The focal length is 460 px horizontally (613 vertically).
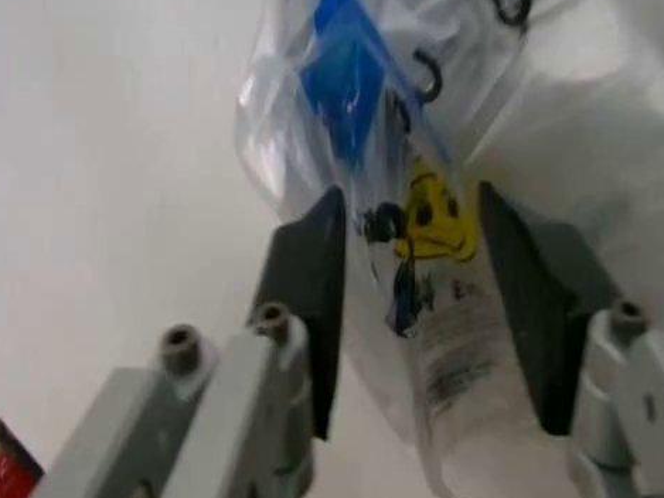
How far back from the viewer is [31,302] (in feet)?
2.112

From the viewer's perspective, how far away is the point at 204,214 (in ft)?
1.605

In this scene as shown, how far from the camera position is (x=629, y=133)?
0.281m

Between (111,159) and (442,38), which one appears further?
(111,159)

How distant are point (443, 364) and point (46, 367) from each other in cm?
58.1

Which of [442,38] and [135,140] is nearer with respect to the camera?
[442,38]

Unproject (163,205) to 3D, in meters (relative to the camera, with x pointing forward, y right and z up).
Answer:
(0.503, -0.179, 0.035)

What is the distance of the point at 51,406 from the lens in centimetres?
72.8

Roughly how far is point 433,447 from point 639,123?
0.978 ft

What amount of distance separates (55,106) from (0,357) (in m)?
0.377

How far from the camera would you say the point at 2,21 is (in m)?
0.481

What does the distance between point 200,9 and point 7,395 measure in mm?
619

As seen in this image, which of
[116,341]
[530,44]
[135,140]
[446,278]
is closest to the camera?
[530,44]

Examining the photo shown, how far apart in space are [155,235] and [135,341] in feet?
0.457

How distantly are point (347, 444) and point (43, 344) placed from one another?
1.459 feet

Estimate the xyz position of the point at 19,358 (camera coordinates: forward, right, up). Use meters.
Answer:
(0.706, -0.455, -0.119)

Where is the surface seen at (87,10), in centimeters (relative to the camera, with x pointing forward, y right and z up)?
(44.2, -23.2, 17.0)

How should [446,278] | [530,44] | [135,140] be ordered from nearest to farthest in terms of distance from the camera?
[530,44]
[446,278]
[135,140]

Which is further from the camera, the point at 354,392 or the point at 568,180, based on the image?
the point at 354,392

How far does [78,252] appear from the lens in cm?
57.7

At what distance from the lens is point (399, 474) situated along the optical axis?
1.779 ft

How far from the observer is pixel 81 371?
2.195 feet

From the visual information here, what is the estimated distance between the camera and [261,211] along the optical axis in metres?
0.465
